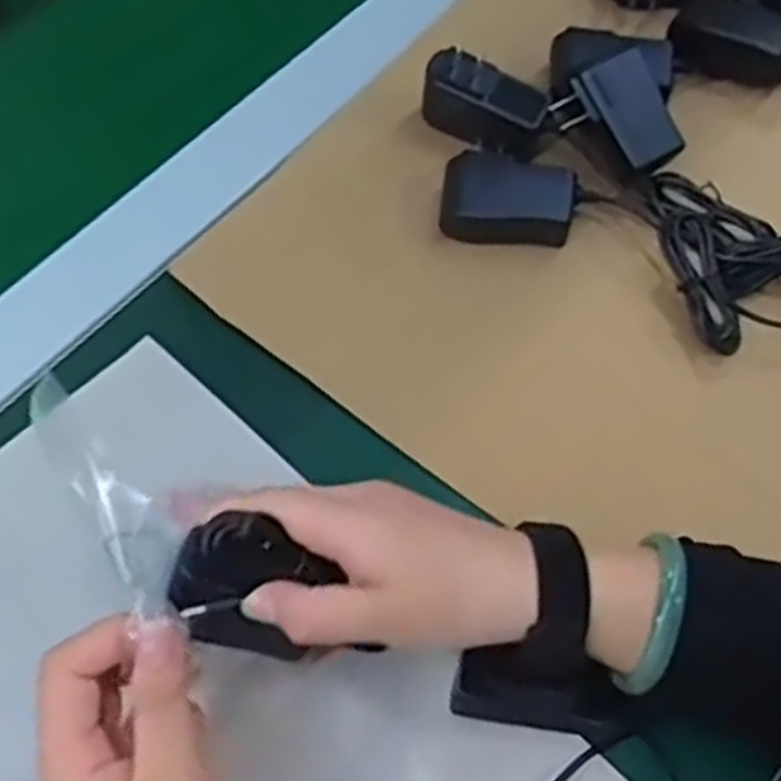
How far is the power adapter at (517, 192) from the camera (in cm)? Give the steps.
Endpoints: (440, 199), (578, 198)
Actual size ≈ 7.7 cm
Size in pixels = √((578 - 440)² + (199 - 198)²) = 138 px
Focal length ≈ 1010 px
Distance from the camera = focal length × actual size / size in pixels = 1010 × 7.7 / 138 = 56.4 cm
